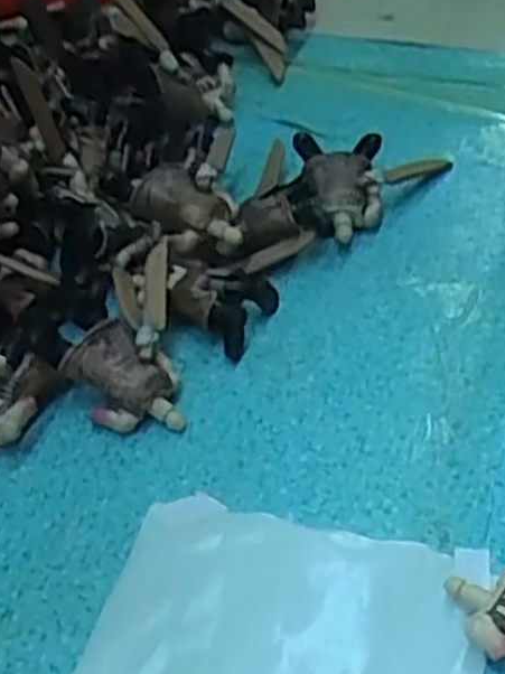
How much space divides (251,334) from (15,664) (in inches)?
6.15

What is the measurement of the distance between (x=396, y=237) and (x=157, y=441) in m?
0.144

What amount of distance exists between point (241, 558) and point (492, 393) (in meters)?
0.115

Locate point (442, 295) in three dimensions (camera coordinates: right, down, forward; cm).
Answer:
(7.8, -1.6, 37.3)

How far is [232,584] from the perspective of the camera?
11.18 inches

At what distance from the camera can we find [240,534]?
0.974ft

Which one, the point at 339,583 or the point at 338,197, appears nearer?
the point at 339,583

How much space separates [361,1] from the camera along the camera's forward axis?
59.5 cm

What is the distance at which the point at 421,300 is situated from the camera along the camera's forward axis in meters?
0.371

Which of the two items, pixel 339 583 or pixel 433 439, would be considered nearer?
pixel 339 583

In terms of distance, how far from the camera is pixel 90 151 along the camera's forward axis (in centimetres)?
40.0

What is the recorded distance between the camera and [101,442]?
1.081ft

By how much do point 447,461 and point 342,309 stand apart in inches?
3.34

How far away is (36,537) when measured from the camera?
30.2cm

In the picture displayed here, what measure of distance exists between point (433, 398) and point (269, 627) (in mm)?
111

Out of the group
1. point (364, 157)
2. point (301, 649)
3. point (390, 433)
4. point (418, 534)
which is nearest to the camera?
point (301, 649)

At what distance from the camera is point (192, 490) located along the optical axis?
1.024ft

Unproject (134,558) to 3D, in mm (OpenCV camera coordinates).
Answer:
(-39, 74, 293)

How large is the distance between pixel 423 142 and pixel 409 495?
0.206 m

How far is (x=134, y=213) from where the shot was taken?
38.7 cm

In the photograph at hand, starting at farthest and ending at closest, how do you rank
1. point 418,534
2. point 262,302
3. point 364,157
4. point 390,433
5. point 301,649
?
point 364,157 > point 262,302 > point 390,433 > point 418,534 > point 301,649

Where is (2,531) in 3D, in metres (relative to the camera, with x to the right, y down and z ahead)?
(-0.087, 0.067, 0.305)
